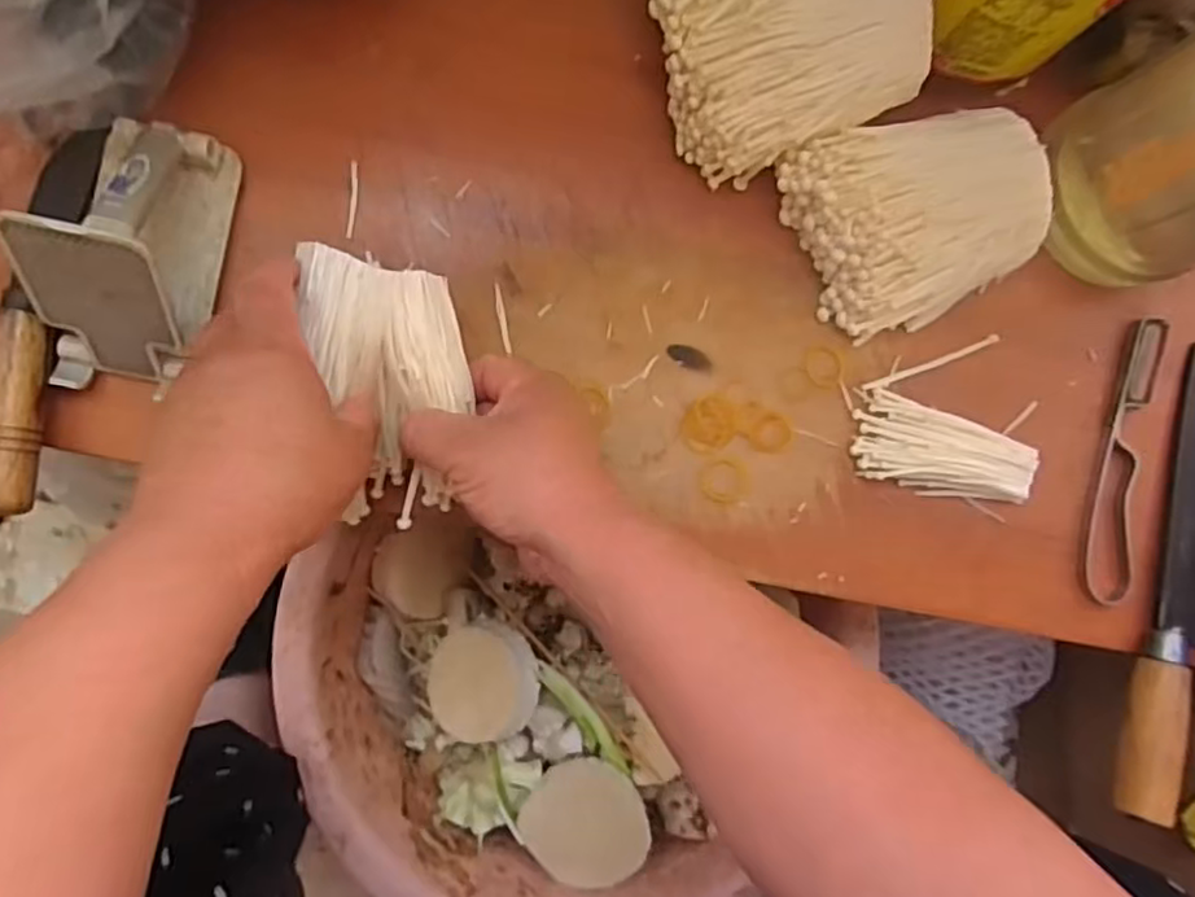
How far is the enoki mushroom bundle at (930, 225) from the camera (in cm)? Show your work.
Edge pixels: (779, 220), (1046, 154)
Physical span ~ 14.6 cm
Span in pixels = sqrt((1046 - 779)**2 + (220 - 154)**2) = 275 px
Focal length ~ 820 px
Distance from the camera = focal length * physical span / span in pixels = 820 * 14.6 / 275 = 43.5 cm
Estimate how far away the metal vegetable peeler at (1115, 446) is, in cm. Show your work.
Edge pixels: (1142, 318), (1100, 605)
Physical span ~ 16.5 cm
Span in pixels = sqrt((1142 - 1100)**2 + (605 - 318)**2) = 290 px
Distance from the camera = focal length * physical span / span in pixels = 820 * 16.5 / 290 = 46.7 cm
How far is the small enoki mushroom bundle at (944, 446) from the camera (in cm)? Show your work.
Edge pixels: (852, 415), (1036, 471)
Physical span ~ 10.6 cm
Span in pixels = sqrt((1036 - 852)**2 + (471 - 415)**2) = 192 px
Distance from the camera = focal length * physical span / span in pixels = 820 * 10.6 / 192 = 45.3 cm
